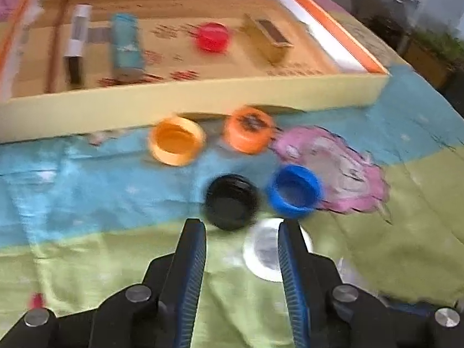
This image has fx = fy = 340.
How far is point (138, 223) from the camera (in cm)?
16.3
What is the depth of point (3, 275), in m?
0.122
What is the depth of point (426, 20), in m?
1.277
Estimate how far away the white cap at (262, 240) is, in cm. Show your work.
Real size ~ 2.9 cm
Edges: (262, 278), (263, 219)
Apparent size = sqrt((263 - 262)**2 + (278 - 219)**2) = 59 px
Distance from the camera = focal length * real size / apparent size = 340 * 2.9 / 59 = 16.7 cm
